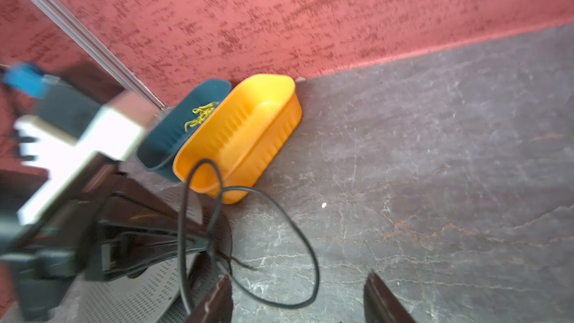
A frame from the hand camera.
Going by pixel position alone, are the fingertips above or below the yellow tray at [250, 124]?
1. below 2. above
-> 1.
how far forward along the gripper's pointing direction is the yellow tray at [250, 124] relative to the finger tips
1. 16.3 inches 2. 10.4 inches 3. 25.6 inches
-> 1.
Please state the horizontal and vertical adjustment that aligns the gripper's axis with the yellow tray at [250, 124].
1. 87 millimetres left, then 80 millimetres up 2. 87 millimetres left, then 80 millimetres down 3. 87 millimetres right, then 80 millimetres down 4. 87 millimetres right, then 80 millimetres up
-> 2.
